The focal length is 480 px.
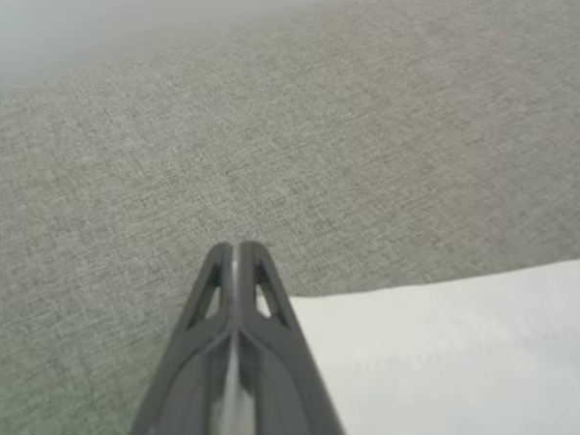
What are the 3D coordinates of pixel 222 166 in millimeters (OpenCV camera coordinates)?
(-21, -15, 141)

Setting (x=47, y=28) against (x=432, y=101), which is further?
(x=47, y=28)

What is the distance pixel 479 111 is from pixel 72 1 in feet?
0.765

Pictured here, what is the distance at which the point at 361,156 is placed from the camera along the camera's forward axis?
0.505 ft

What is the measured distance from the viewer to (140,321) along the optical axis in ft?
0.344

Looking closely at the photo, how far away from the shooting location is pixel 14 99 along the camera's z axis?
146 millimetres

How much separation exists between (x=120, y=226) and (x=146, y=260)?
0.013 metres

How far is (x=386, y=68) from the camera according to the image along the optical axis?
0.184 metres

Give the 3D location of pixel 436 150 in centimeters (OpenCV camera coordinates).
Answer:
(4.6, -2.2, 16.1)

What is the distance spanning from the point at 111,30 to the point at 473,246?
0.859 ft

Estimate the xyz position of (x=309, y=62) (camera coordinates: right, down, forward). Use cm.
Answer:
(0.7, -5.9, 18.2)

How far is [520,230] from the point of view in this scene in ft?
0.474

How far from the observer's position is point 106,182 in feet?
0.424

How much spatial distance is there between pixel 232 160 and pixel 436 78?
0.089 m

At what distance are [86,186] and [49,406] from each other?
0.060 metres

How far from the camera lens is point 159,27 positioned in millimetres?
313

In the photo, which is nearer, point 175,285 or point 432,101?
point 175,285

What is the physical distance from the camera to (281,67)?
178mm

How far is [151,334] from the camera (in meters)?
0.103

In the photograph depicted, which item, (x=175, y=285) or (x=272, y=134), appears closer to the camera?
(x=175, y=285)

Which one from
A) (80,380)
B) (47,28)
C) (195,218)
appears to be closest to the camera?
(80,380)

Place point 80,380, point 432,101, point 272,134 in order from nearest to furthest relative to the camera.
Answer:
point 80,380, point 272,134, point 432,101

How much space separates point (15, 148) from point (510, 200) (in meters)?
0.149
